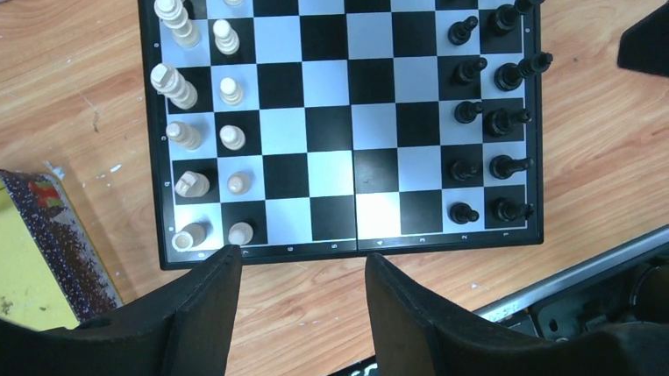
**Question:** In 3D, how far are the fingertips from the small black pawn at <463, 215> (cm)?
**Answer:** 16.6 cm

**Question:** how far is the board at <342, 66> off the gripper centerline, left or right (cm)?
**Answer:** right by 2.4 cm

**Question:** With 7.2 cm more along my pointing direction, would I still be short of the board?
**Answer:** yes

